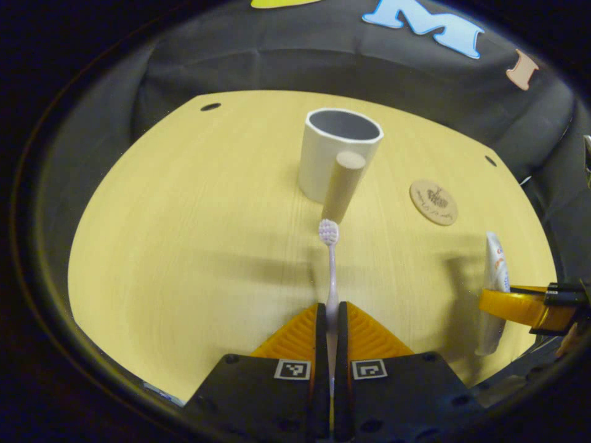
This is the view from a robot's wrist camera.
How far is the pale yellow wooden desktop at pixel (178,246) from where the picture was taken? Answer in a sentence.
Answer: Relative to the camera, the pale yellow wooden desktop at pixel (178,246) sits at a depth of 184 millimeters.
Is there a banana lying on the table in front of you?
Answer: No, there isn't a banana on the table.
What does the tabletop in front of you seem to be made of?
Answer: It seems to be made of light-coloured wood.
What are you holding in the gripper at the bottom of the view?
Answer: A toothbrush
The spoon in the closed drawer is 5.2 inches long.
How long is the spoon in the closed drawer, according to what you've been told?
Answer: 5.2 inches
